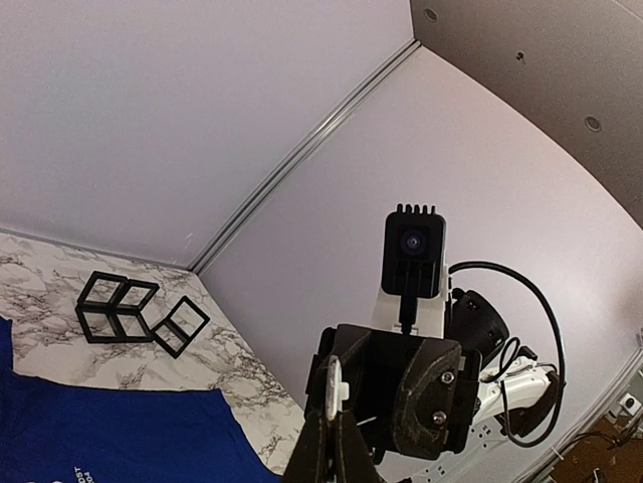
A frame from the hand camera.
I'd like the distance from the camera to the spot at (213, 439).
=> It's about 45 centimetres away.
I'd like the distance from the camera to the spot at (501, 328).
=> It's about 25 centimetres away.
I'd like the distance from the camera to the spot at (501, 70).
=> It's about 181 centimetres away.
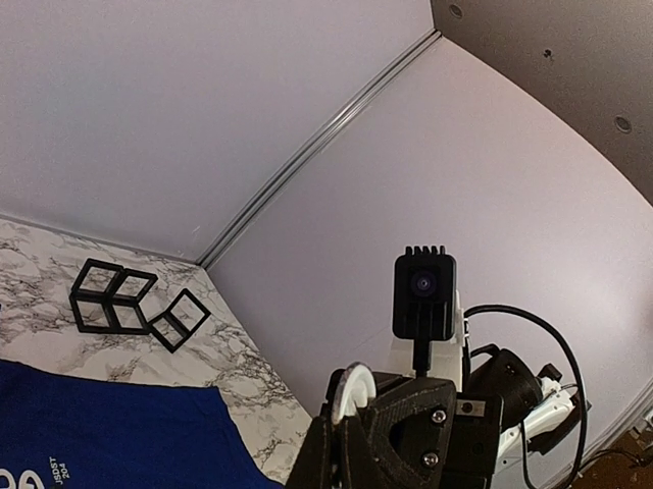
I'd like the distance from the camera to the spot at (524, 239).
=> It's about 68 centimetres away.
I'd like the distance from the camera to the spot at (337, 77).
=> It's about 77 centimetres away.
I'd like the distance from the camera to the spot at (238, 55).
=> It's about 55 centimetres away.
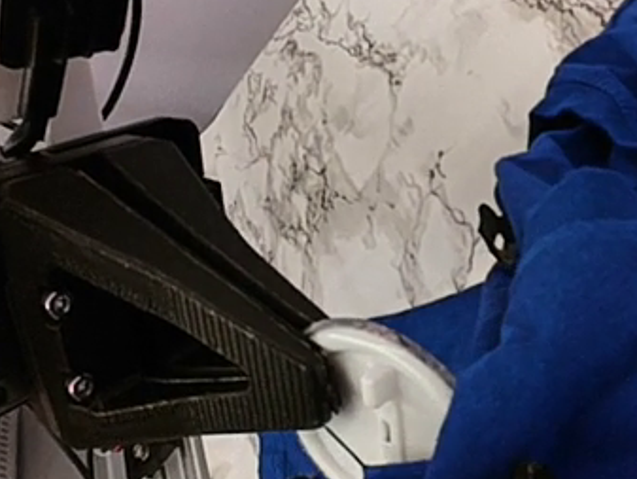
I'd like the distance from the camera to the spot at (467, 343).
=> It's about 24 centimetres away.
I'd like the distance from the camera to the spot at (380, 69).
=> It's about 36 centimetres away.
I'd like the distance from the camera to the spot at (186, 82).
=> It's about 56 centimetres away.
